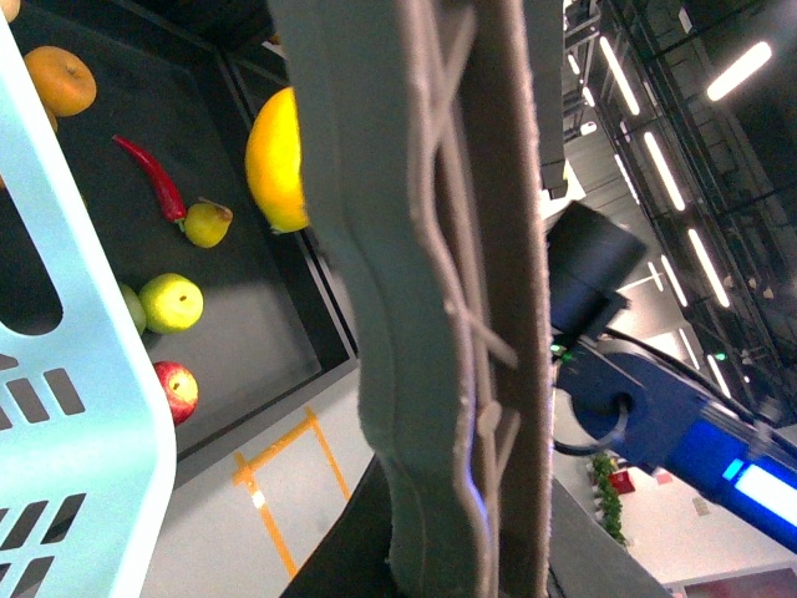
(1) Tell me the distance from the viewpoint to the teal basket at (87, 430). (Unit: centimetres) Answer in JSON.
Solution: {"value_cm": 22}
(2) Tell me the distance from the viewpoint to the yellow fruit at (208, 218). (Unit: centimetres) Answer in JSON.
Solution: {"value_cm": 77}
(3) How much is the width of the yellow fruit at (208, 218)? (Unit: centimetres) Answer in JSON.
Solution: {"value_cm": 6}
